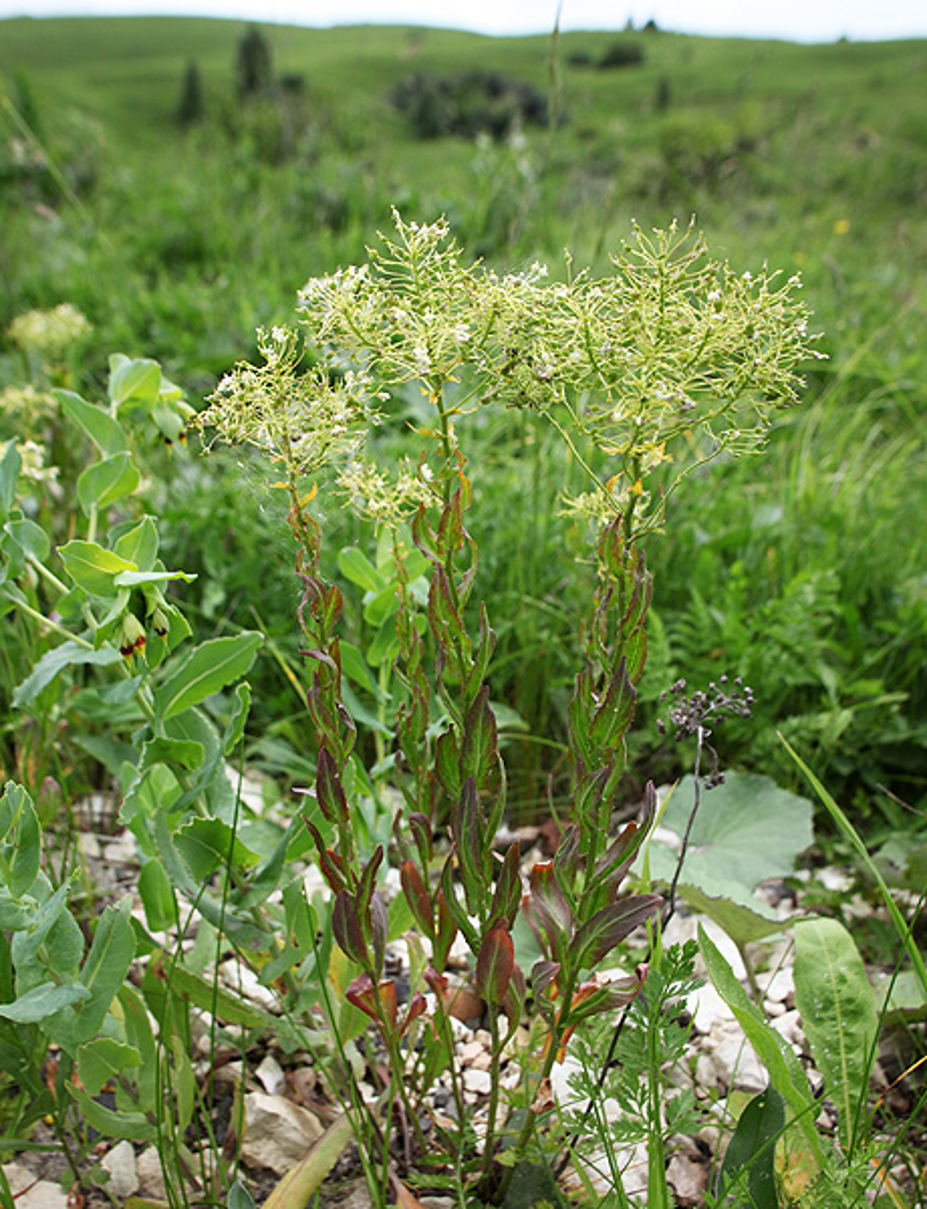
| the white rock located at (277, 1131) physical width | 1.2 inches |
| the white flower cluster located at (293, 408) width (real) | 2.1 inches |
| d(the white flower cluster located at (293, 408), the flowering plant located at (450, 770)) | 5.4 inches |
| camera-to-broad green leaf located at (764, 1044) distance | 19.3 inches |
| farther from lens, the large oval leaf located at (206, 672) or the white flower cluster located at (293, 408) | the large oval leaf |
